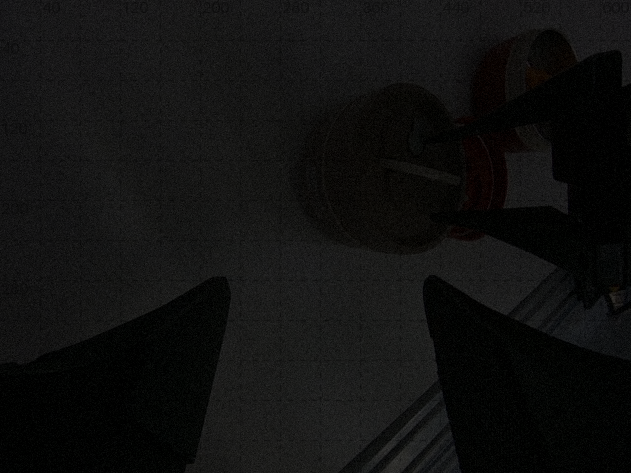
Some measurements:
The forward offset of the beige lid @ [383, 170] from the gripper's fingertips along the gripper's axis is one hundred thirteen millimetres.
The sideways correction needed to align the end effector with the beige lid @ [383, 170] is thirty-nine millimetres to the right.
